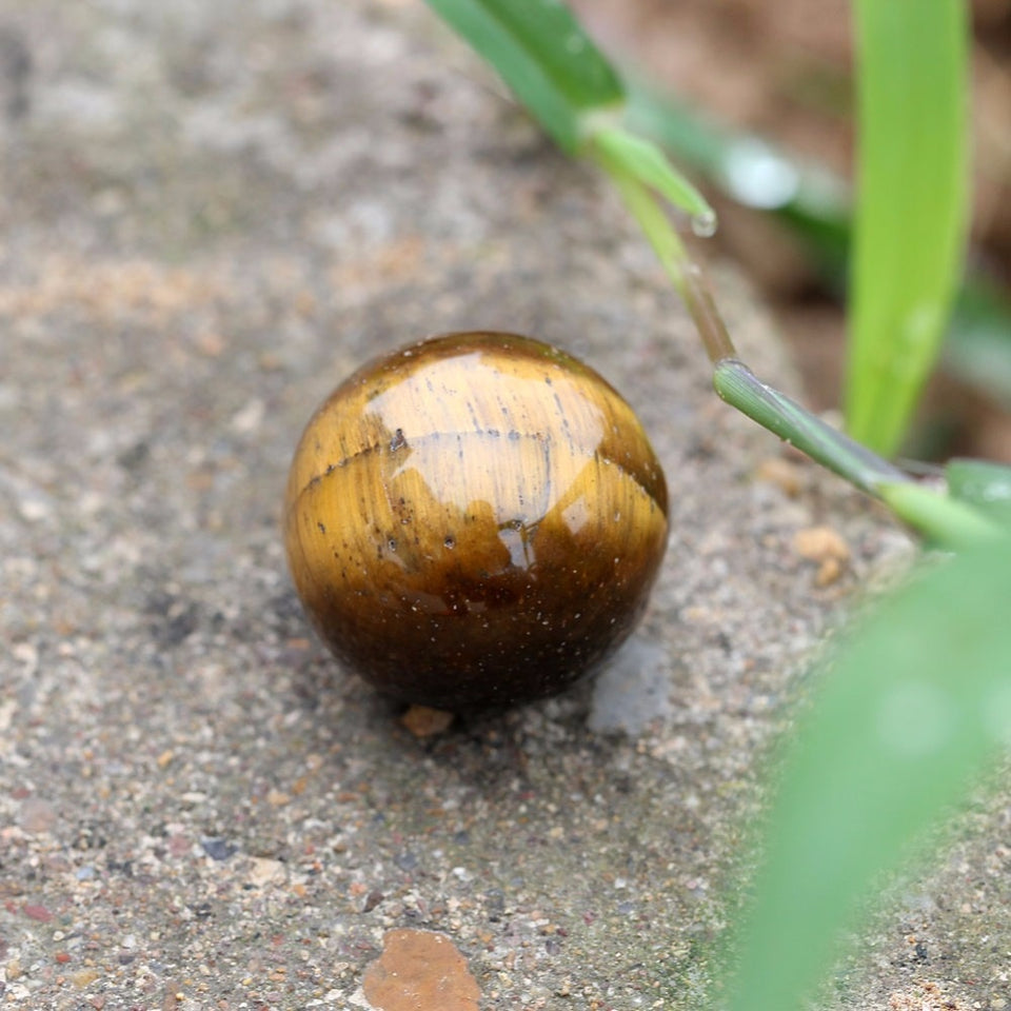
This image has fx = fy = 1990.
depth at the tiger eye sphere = 103 mm.
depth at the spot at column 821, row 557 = 128 mm.
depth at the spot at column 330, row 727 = 119 mm.
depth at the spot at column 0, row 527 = 129 mm.
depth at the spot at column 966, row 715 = 83 mm.
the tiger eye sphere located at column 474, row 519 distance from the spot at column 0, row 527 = 40 mm.
